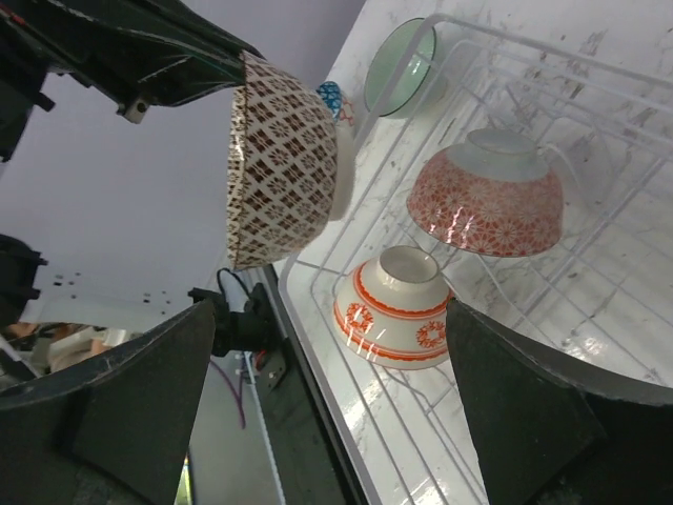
**Does the spot at (508, 228) appear deeper in the image than the spot at (374, 259)? Answer yes or no.**
no

**please estimate depth for the spot at (487, 433)
[centimetres]**
Looks like 11.0 centimeters.

**Report the point-to-point distance between the spot at (550, 486) and the spot at (374, 259). [centimetres]**
Looks like 27.2 centimeters.

